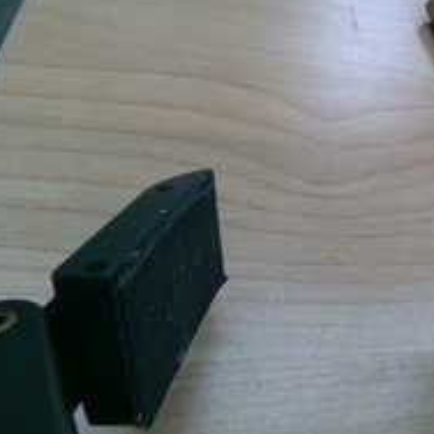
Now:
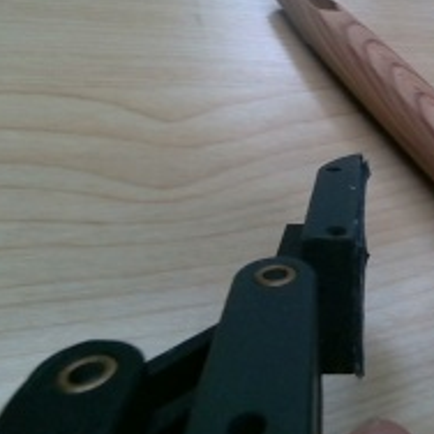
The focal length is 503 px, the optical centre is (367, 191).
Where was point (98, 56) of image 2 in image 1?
[266, 51]
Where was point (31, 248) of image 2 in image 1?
hidden
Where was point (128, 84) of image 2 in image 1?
[291, 80]
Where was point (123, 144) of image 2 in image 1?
[286, 136]
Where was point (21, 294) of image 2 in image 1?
hidden
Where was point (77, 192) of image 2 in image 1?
[245, 177]
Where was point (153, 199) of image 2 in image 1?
[311, 193]
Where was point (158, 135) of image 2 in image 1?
[316, 132]
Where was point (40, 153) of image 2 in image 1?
[214, 136]
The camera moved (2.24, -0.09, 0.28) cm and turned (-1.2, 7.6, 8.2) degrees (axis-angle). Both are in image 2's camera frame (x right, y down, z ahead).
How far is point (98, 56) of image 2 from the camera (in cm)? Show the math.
Match in image 1: (266, 51)
Lens distortion: small
Without the rotation = (266, 51) rotated by (1.2, -7.6, -8.2) degrees = (173, 55)
Disparity in x = 173 − 98 = 75 px
Pixels from centre = 173 − 367 = -194 px
Depth = (focal length × move right − pixels from centre × move ahead) ÷ disparity = (503 × 2.24 − (-194) × 0.28) ÷ 75 = (1126.72 − (-54.32)) ÷ 75 = 1181.04 ÷ 75 = 15.7 cm
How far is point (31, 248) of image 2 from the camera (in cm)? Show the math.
Match in image 1: hidden, so can't triangulate
Estimated depth ≈ 11.3 cm
